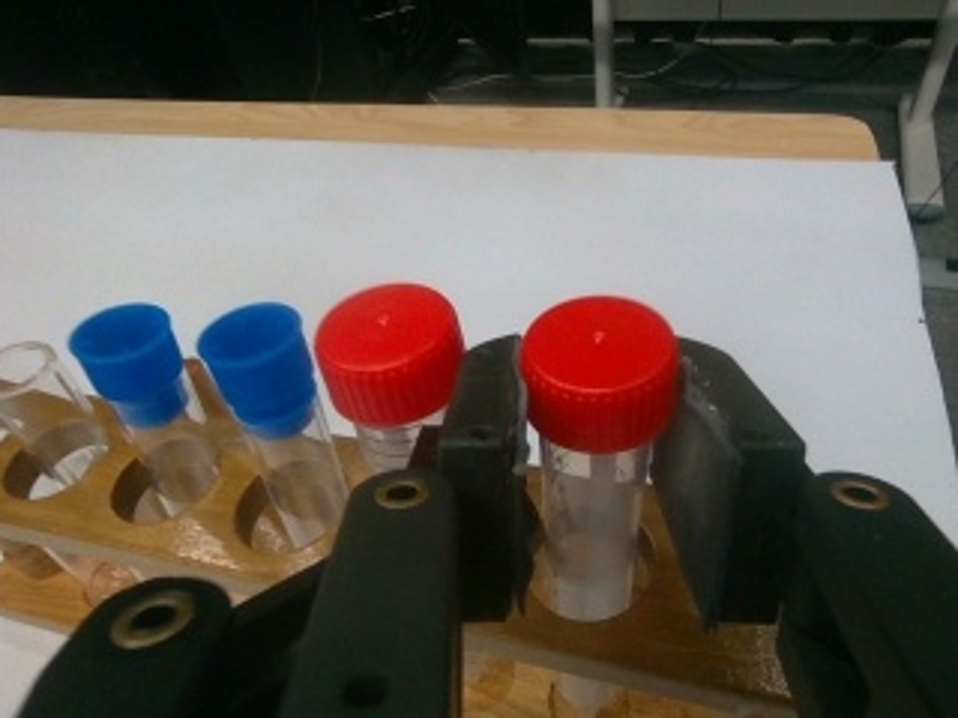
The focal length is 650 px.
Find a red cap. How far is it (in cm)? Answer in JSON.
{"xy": [591, 390], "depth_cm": 8.2}
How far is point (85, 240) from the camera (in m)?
0.38
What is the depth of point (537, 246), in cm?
32.3
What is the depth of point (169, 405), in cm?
12.1
